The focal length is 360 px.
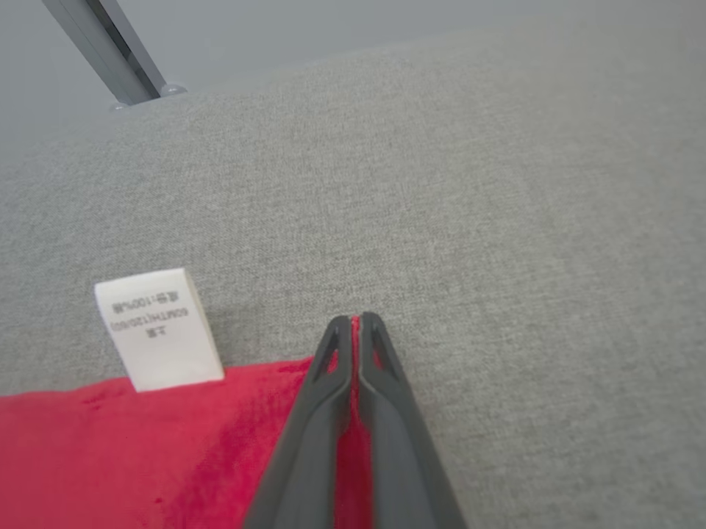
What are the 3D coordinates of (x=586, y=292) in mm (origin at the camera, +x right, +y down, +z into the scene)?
(66, 8, 102)

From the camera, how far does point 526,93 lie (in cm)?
15.8

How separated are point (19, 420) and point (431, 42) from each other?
238 mm

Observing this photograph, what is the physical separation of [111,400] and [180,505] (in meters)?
0.037

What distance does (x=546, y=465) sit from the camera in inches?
3.15

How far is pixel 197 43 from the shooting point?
44.8 centimetres

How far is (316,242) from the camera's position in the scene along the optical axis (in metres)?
0.127

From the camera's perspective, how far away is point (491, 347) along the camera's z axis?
97mm

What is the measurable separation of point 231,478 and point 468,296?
0.080m

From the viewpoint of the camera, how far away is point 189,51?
0.456 m

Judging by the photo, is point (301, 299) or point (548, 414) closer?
point (548, 414)

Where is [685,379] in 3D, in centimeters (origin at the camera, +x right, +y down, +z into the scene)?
(8.2, 2.8, 8.6)

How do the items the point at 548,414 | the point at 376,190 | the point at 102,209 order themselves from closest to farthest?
1. the point at 548,414
2. the point at 376,190
3. the point at 102,209

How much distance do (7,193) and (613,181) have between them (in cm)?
27.7

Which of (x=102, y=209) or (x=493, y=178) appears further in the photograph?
(x=102, y=209)

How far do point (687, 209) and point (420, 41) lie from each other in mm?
154

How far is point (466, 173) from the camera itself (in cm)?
13.5

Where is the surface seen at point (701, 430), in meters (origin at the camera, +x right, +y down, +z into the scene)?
(0.082, 0.039, 0.079)

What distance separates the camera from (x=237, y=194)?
5.84 inches

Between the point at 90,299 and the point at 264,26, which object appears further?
the point at 264,26

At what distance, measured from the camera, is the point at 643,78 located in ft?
0.501

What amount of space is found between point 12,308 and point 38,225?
0.152ft

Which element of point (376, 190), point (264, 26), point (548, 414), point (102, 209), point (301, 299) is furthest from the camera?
point (264, 26)
